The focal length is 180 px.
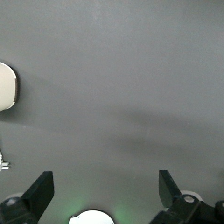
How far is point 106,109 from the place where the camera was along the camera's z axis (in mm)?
538

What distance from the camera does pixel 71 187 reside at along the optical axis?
0.63m

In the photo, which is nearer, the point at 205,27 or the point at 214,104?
the point at 205,27

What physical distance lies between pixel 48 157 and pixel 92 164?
0.15 metres

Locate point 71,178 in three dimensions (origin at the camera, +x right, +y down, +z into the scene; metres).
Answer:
(-0.138, 0.228, 0.619)

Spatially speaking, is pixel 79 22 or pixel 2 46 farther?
pixel 2 46

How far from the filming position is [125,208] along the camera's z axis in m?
0.64

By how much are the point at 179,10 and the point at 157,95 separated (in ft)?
0.73

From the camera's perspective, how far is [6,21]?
49.1cm

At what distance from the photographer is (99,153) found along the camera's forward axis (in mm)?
583

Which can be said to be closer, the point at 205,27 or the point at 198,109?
the point at 205,27

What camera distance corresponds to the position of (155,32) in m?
0.47

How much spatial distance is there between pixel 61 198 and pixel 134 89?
1.525ft

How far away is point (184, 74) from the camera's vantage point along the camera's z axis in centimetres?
49.2

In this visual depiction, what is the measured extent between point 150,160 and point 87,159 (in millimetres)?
206

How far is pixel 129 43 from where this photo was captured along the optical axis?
0.48m

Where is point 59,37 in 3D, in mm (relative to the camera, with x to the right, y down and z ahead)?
(-142, -199, 492)
